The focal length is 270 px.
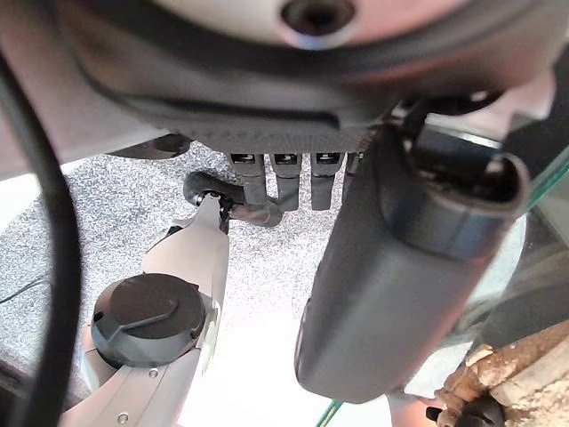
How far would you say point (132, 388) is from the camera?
20.6 cm

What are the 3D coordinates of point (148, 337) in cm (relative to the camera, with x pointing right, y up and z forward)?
(-12.3, -9.4, 22.1)

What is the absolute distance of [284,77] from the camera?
1.89 inches

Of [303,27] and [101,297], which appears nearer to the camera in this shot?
[303,27]

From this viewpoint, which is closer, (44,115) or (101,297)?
(44,115)

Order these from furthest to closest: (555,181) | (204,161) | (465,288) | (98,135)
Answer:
(204,161), (555,181), (98,135), (465,288)

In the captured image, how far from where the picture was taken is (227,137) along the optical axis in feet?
0.232

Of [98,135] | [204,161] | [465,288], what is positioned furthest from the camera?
[204,161]

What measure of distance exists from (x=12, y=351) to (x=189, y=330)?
982mm

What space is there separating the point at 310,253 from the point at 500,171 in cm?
63.0

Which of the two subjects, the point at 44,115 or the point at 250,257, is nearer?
the point at 44,115

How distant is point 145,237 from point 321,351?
2.198 feet

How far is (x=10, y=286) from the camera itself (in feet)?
2.216

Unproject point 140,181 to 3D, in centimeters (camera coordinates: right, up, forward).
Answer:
(-32.5, 8.8, 55.6)

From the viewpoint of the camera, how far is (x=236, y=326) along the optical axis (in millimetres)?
781

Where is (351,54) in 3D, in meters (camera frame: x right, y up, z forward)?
(0.009, 0.027, 0.044)

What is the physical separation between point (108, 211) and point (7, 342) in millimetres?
608

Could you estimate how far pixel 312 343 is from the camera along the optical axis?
0.061 metres

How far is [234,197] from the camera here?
1.776 feet

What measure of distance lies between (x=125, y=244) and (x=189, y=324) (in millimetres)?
496

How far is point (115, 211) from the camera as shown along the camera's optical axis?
0.584 m

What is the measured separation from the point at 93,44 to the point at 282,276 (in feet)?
2.208

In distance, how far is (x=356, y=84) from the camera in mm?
48
